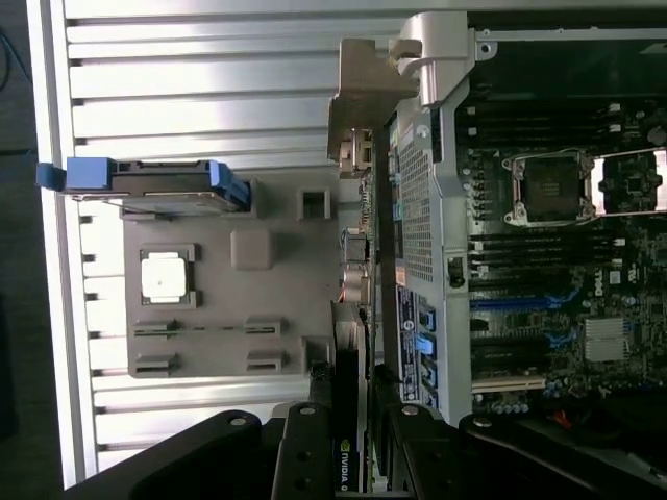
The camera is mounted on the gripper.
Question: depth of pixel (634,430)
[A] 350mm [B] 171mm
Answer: A

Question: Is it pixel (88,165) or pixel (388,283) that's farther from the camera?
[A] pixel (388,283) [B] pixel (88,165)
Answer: A

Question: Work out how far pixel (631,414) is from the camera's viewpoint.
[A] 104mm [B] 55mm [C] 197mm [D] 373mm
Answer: D

